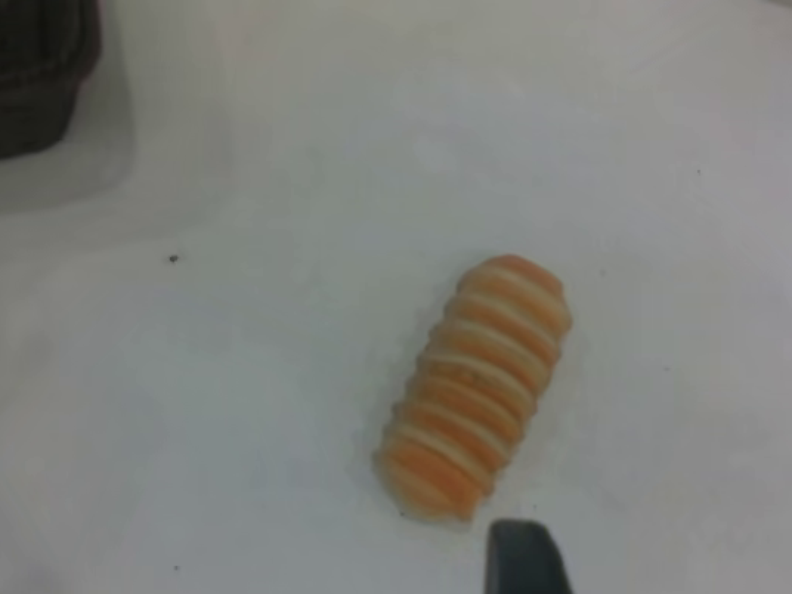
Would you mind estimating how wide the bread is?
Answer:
~61 mm
